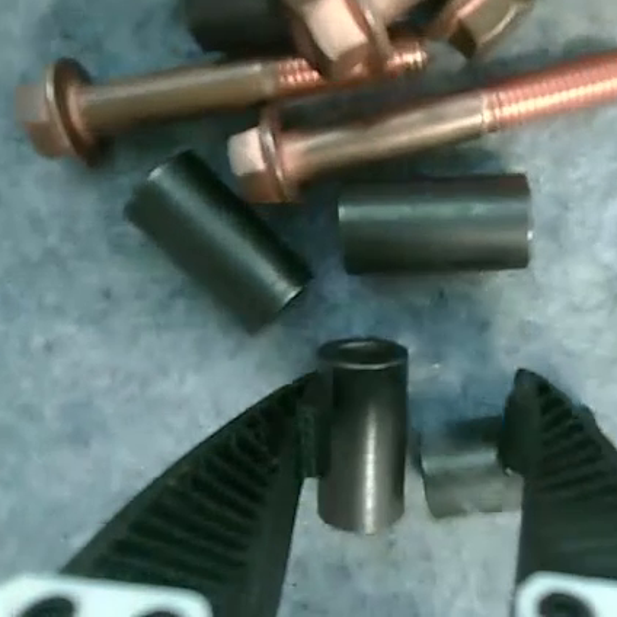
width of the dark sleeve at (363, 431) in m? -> 0.015 metres
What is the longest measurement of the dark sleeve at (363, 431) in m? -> 0.036 metres
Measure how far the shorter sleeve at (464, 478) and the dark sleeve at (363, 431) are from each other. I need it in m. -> 0.028 metres
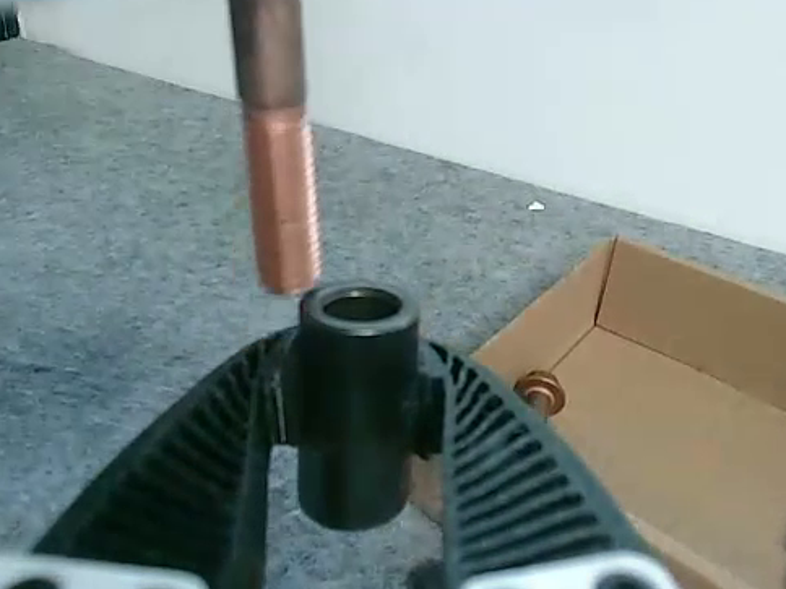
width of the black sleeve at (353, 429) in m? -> 0.022 metres
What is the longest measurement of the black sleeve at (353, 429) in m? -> 0.039 metres
